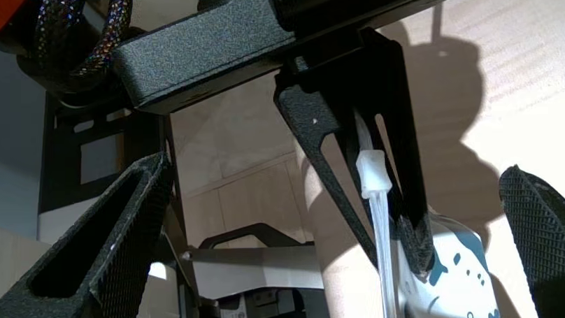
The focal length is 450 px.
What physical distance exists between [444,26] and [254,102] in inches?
43.25

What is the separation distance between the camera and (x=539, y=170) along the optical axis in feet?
0.813

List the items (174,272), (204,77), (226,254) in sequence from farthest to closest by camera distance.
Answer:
(226,254), (174,272), (204,77)

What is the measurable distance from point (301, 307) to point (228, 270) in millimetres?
160

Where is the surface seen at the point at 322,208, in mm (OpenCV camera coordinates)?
(26, 31, 283)

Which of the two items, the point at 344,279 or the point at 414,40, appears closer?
the point at 344,279

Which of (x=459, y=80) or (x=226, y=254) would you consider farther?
(x=226, y=254)

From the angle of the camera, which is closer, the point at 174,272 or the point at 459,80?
the point at 459,80

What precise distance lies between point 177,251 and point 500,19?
35.1 centimetres

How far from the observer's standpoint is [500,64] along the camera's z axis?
0.290m

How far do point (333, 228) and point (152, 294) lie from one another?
19.8 centimetres

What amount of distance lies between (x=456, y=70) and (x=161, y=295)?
1.005ft

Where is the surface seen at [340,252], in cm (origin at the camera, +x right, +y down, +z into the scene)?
(3.5, 5.6, 26.5)

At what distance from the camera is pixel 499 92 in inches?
11.05

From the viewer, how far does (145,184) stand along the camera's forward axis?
10.3 cm

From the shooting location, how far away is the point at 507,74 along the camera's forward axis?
285mm

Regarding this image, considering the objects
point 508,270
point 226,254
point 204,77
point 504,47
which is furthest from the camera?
point 226,254

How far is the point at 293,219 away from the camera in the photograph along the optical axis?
1.146 m

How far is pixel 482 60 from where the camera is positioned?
0.296 m

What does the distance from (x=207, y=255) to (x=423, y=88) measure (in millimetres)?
712

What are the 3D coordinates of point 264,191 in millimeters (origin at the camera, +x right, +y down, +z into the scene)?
(-46, 90, 1227)

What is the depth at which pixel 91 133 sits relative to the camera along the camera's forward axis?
54.2 cm

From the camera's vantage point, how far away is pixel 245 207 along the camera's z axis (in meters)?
1.231
